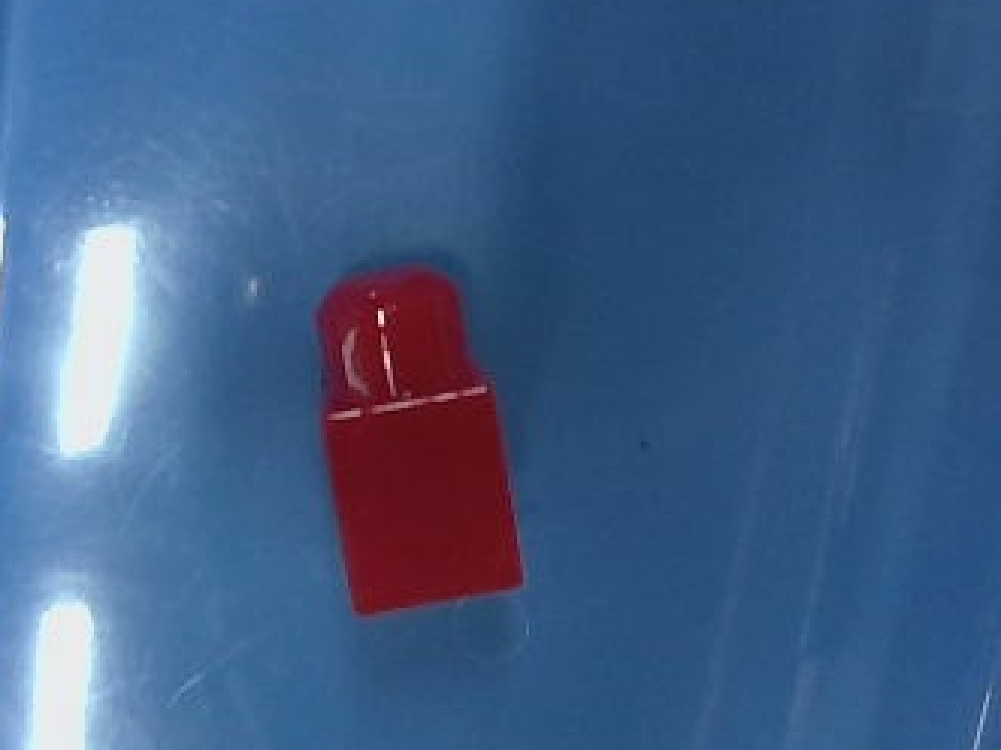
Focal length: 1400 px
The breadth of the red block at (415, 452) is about 3.1 centimeters.
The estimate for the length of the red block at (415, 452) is 6.0 centimeters.
